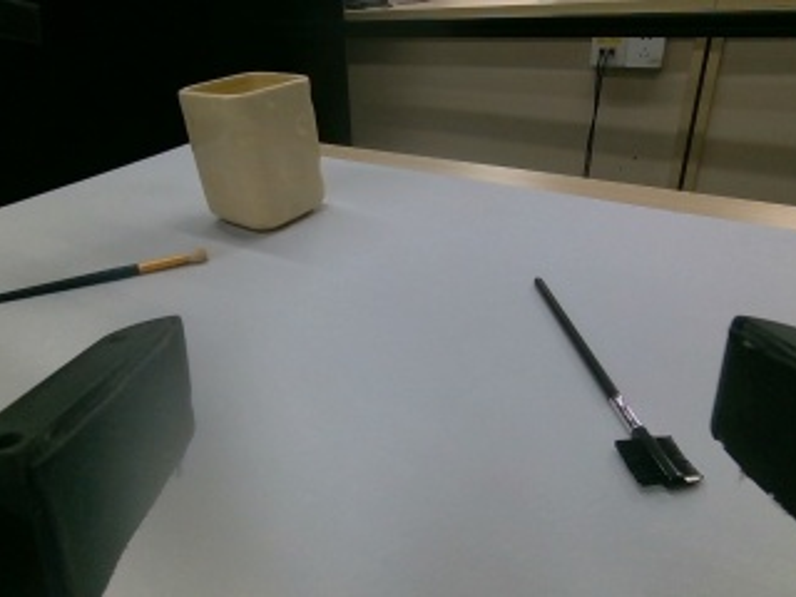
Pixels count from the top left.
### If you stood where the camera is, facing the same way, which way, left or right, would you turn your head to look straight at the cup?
left

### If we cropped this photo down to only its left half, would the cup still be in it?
yes

